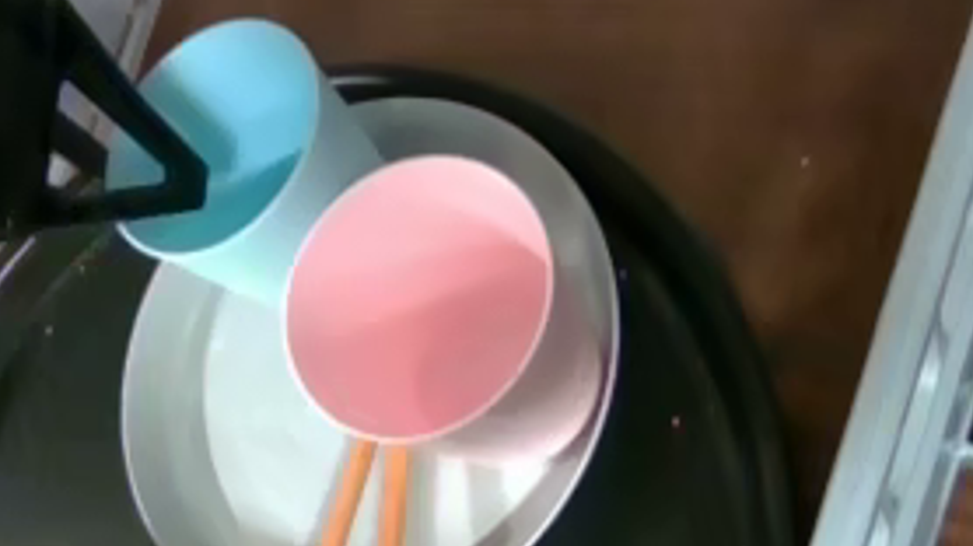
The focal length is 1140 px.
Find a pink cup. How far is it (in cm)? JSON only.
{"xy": [442, 341], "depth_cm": 29.4}
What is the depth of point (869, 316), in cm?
33.0
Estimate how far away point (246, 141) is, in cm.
34.1
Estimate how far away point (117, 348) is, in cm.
45.7
